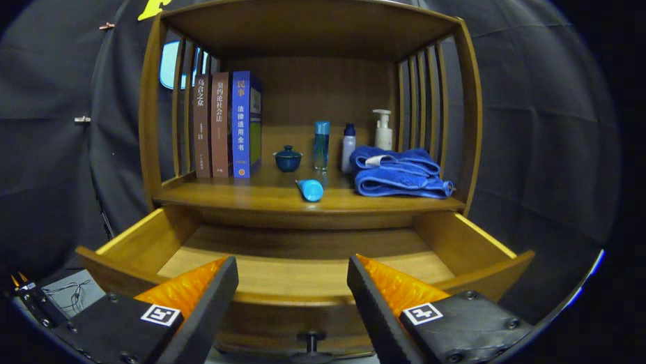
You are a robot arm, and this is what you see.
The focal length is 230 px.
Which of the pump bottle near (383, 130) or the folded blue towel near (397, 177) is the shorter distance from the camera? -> The folded blue towel.
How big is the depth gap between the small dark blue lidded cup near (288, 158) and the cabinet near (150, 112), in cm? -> 26.2 cm.
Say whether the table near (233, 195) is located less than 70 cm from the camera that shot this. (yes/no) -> Yes.
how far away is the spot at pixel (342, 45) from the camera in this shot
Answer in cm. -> 48.8 cm.
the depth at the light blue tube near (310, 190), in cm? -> 35.8 cm.
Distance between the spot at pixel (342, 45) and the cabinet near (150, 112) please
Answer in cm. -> 48.4 cm.
